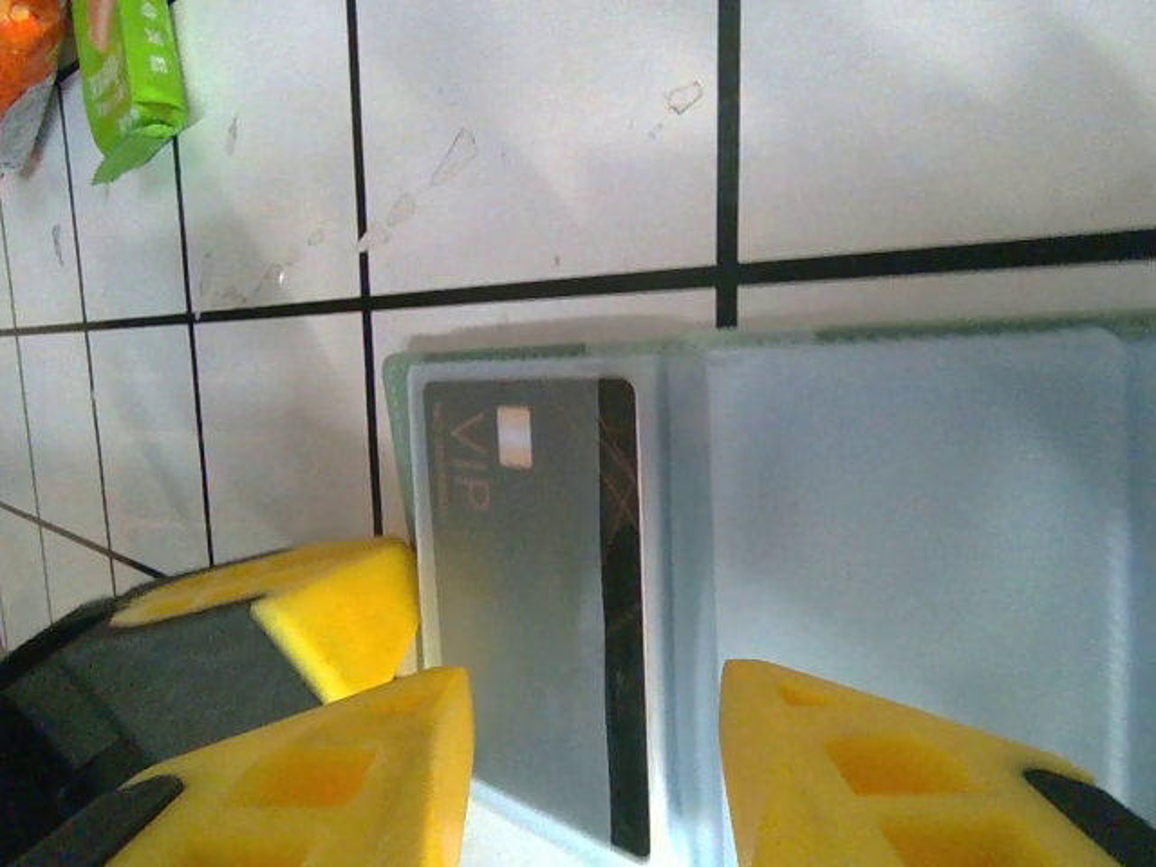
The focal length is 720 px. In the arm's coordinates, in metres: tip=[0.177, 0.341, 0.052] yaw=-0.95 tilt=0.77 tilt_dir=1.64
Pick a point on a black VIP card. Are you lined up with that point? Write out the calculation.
Black VIP card: pixel (531, 459)
Where the gripper would land if lowered straight down: (709, 637)
Error right in the image ≈ -0.035 m
Error up in the image ≈ 0.027 m
Image right, in the arm's axes = (cos(yaw), sin(yaw)) = (cos(-0.95), sin(-0.95)) = (0.582, -0.813)
Image up, in the arm's axes = (-sin(yaw), cos(yaw)) = (0.813, 0.582)
Move = error right * image right + error up * image up = -0.035 * (0.582, -0.813) + 0.027 * (0.813, 0.582) = (0.002, 0.044) m
New position = tip + move = (0.177, 0.341) + (0.002, 0.044) = (0.179, 0.385) m
Distance to move = sqrt(0.002^2 + 0.044^2) = 0.044 m
Lined up (within 0.02 m)? 0.044 >= 0.02, so no
